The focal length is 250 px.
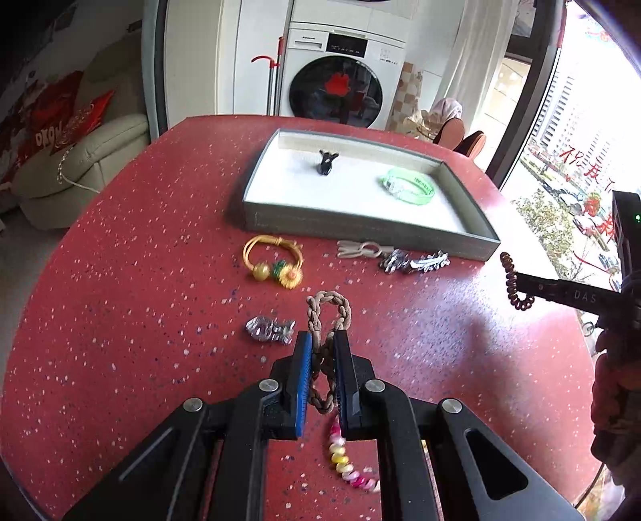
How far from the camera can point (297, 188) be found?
0.29 metres

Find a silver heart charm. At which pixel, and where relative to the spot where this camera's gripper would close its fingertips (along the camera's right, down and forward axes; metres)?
(269, 330), offset (-0.038, 0.005, 0.040)

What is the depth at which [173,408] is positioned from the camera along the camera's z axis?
12.4 cm

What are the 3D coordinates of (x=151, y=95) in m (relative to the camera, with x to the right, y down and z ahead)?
(-0.794, -0.824, 0.701)

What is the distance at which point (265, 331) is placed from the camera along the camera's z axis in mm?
170

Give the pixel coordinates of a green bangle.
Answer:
[409,187]

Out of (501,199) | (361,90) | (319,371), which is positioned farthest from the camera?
(361,90)

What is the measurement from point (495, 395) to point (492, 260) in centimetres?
18.4

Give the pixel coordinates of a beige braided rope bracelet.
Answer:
(329, 310)

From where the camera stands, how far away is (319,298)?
0.466 feet

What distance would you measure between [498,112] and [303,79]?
1149 mm

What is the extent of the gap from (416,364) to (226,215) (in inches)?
9.12

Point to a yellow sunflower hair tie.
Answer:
(275, 263)

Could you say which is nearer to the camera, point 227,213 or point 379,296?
point 379,296

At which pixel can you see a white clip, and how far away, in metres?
(359, 249), 0.235 metres

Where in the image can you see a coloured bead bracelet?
[347, 464]

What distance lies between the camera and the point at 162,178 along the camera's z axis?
11.05 inches

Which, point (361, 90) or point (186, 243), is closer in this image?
point (186, 243)

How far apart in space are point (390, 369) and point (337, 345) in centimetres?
8.5

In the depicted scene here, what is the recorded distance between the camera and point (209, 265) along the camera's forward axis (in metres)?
0.20

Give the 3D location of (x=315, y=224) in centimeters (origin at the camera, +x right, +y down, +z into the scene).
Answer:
(-0.8, -4.7, 22.8)

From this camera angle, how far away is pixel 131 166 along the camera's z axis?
0.30 m

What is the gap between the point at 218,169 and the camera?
0.30 m
